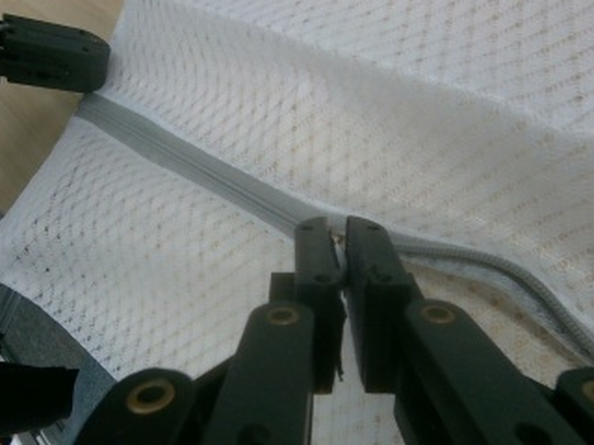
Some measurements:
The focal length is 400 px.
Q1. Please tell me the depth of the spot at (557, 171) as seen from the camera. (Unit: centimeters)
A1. 11.4

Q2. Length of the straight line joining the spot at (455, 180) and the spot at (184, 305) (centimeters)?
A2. 11.1

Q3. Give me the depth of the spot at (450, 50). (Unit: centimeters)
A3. 13.0

